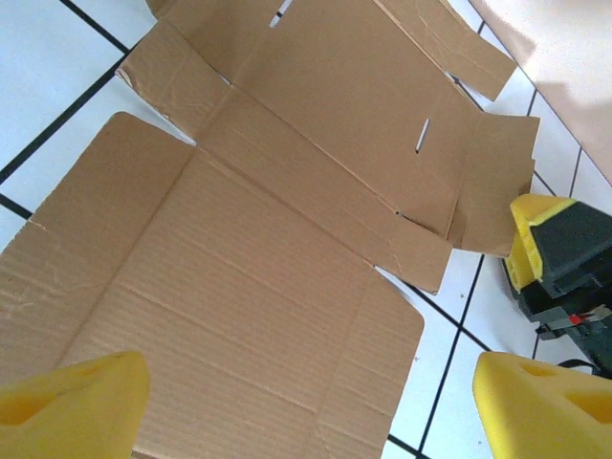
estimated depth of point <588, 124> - 16.8 in
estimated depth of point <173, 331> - 7.8 in
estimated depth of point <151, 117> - 8.2 in
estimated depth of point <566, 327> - 10.3 in
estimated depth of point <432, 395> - 11.0 in
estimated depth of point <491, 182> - 13.0 in
